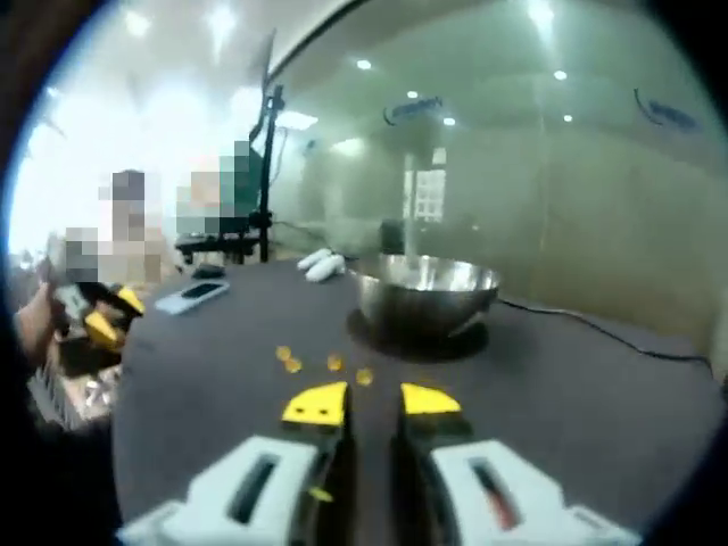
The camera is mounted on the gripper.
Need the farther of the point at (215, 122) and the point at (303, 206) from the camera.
The point at (215, 122)
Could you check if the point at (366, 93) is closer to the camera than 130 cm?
Yes
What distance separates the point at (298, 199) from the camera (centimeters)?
Approximately 124.8 cm
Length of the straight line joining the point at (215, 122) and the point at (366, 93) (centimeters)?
Approximately 206.7 cm
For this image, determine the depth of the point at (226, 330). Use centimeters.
Approximately 27.9 cm
